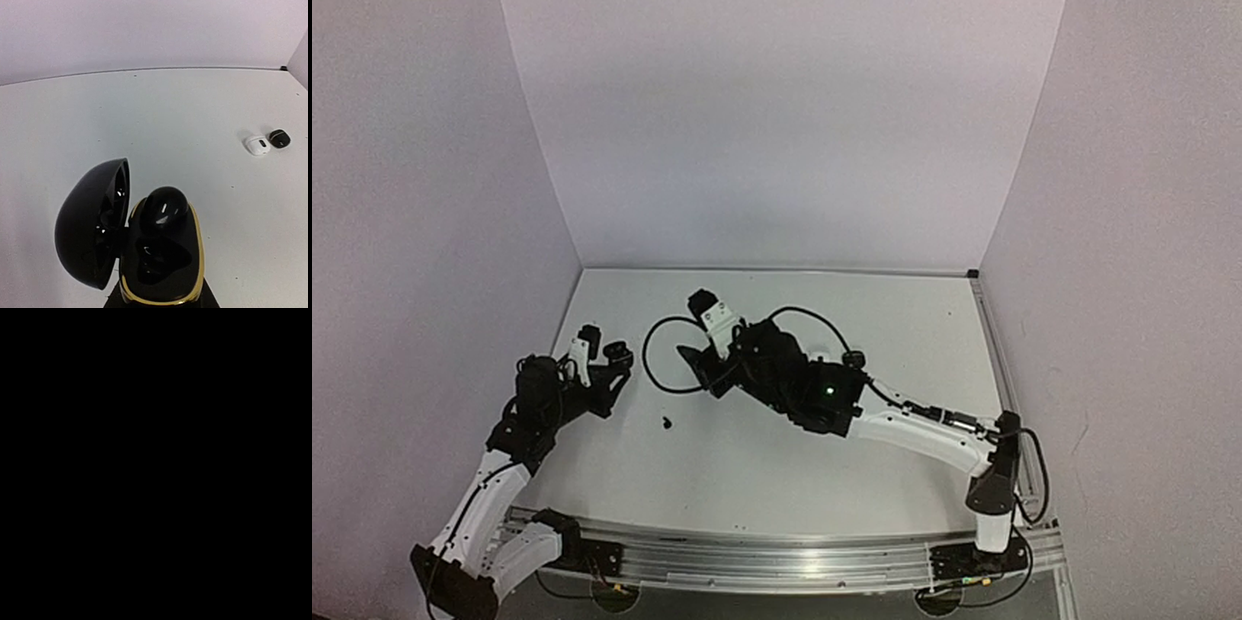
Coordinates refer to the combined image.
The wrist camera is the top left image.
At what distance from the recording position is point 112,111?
1.629 ft

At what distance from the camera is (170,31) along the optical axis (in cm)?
57.9

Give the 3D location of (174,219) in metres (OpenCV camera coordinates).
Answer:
(0.007, 0.022, 0.083)

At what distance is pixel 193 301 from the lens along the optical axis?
0.204 ft

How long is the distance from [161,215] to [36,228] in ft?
0.99

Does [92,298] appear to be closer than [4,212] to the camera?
Yes

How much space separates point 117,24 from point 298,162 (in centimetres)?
51.2

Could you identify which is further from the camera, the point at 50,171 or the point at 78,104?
the point at 78,104

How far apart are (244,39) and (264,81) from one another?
5.77 inches

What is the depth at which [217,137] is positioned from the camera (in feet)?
1.67

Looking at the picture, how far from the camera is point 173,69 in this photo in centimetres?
64.4

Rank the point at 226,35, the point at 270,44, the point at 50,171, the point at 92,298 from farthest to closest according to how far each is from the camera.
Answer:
the point at 270,44 → the point at 226,35 → the point at 50,171 → the point at 92,298

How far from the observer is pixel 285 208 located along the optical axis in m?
0.43

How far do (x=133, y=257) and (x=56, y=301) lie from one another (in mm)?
274

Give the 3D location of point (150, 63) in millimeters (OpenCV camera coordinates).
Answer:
(-10, -235, 638)

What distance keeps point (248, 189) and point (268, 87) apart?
41.9cm

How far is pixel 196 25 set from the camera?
0.59 m

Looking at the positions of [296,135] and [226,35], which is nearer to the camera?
[296,135]

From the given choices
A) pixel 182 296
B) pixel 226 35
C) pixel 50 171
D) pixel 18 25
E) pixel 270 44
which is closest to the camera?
pixel 182 296

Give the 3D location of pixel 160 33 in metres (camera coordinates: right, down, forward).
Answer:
(0.014, -0.292, 0.570)

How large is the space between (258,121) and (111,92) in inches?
13.84

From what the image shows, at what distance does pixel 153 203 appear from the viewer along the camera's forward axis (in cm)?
8.5

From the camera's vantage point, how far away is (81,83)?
53.2 cm
